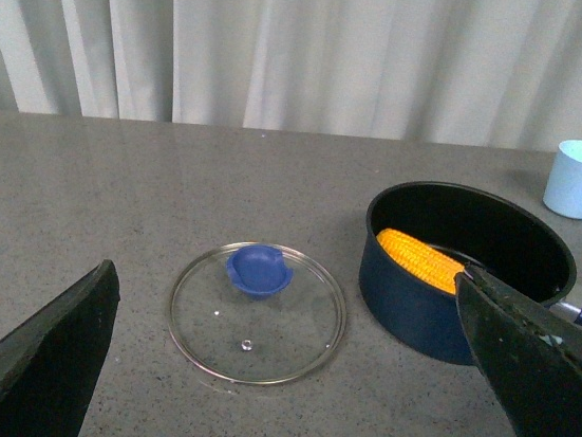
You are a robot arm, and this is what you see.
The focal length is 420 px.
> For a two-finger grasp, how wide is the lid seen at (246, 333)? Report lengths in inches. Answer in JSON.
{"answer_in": 4.6}
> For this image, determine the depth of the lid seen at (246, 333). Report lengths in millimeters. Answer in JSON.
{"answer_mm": 377}
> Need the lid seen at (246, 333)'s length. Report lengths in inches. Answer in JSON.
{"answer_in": 6.5}
